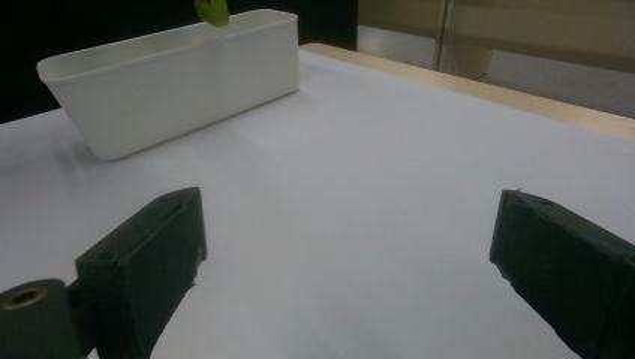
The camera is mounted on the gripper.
The estimated depth of the bin at (180, 74) from the camera is 0.341m.
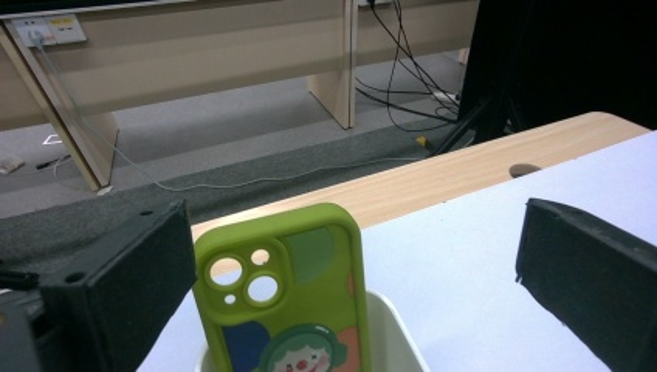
The estimated depth of pixel (612, 303) from the camera is 0.065m.
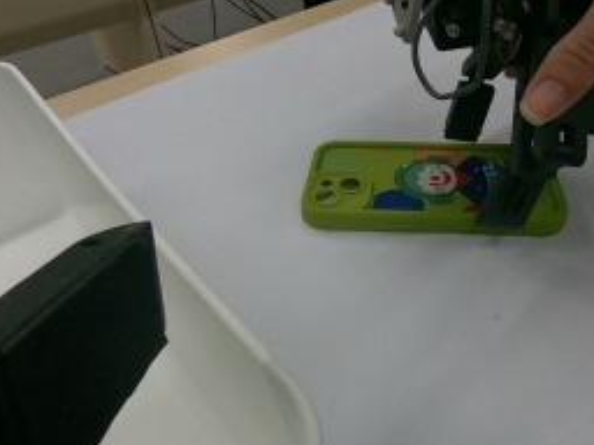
The estimated depth of pixel (140, 93) from the camera is 0.450m.
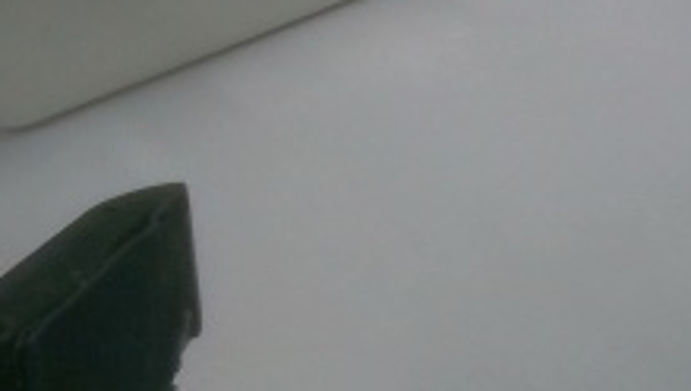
The estimated depth of pixel (134, 269) from the camera is 0.076m.
